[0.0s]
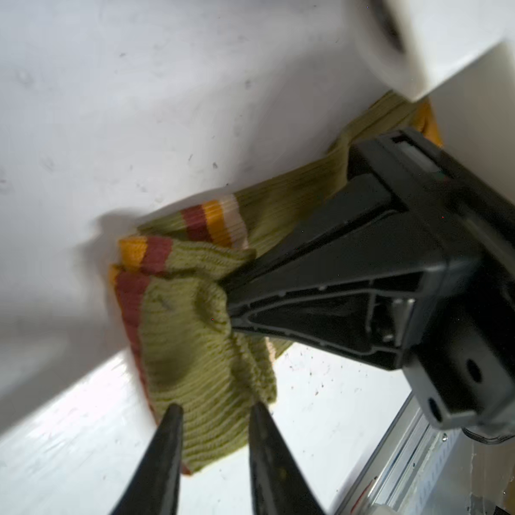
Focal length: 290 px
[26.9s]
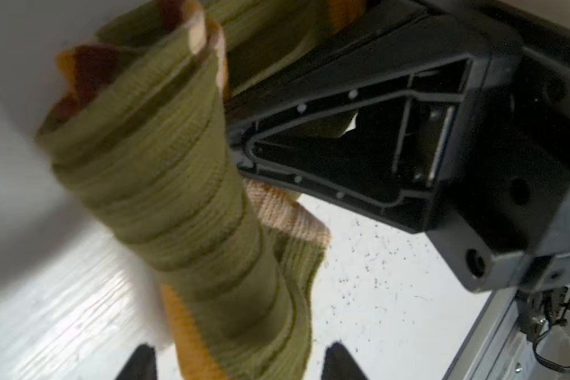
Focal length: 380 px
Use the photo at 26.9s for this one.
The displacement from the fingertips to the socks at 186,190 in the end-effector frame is 1.2 cm left, 3.8 cm up and 1.5 cm forward.
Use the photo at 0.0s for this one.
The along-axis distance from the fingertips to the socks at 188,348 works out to 2.2 cm.
